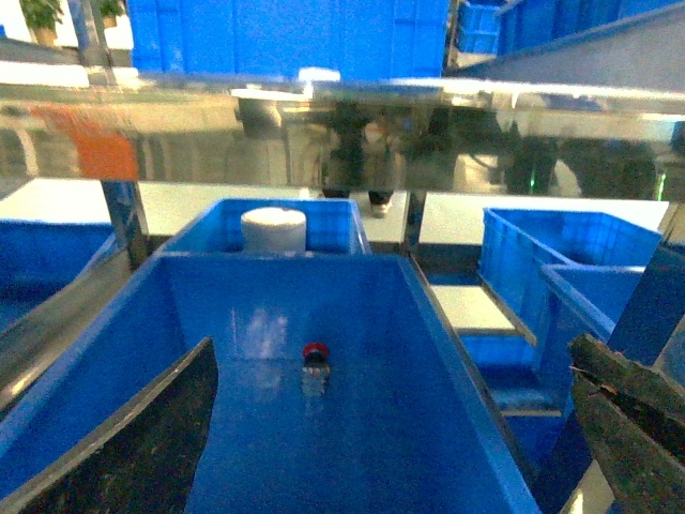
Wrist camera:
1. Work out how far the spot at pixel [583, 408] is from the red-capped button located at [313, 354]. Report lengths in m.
The distance is about 0.538 meters.
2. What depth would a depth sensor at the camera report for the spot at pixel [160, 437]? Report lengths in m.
Depth: 0.076 meters.
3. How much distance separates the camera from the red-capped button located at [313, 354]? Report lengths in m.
Maybe 0.617 meters.
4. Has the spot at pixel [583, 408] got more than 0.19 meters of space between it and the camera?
no
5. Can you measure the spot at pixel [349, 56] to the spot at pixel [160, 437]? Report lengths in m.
approx 0.556 meters
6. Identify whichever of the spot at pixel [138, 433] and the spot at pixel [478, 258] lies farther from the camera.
The spot at pixel [478, 258] is more distant.
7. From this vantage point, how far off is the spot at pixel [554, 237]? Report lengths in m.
Close to 1.079 meters.
